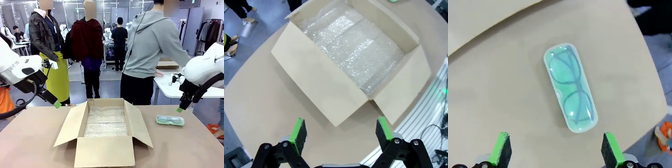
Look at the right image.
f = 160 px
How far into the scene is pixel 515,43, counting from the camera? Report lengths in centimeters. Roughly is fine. 28 centimeters
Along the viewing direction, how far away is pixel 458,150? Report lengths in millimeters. 268 millimeters
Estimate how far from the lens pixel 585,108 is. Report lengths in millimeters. 283 millimeters
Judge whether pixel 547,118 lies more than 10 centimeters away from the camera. Yes
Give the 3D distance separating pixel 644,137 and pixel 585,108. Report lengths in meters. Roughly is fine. 1.49 meters
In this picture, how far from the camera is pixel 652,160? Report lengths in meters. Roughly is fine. 1.50 meters
